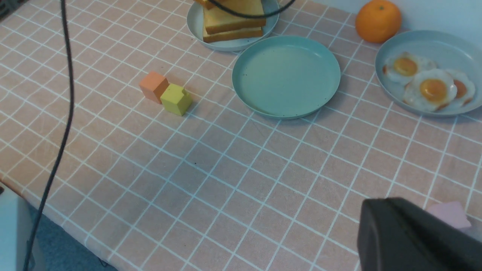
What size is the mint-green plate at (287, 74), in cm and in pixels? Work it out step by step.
Actual span ≈ 19.0 cm
Edge pixels: (232, 77), (340, 77)
Span in the image = 340 - 232 = 108 px
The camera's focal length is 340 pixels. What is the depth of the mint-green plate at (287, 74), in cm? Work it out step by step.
Distance from the camera = focal length * actual span / span in the image = 340 * 19.0 / 108 = 59.8 cm
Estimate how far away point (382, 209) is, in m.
0.090
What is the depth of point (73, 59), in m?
0.703
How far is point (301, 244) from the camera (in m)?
0.459
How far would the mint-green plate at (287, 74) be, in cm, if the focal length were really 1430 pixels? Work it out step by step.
Distance from the camera = focal length * actual span / span in the image = 1430 * 19.0 / 108 = 251.6 cm
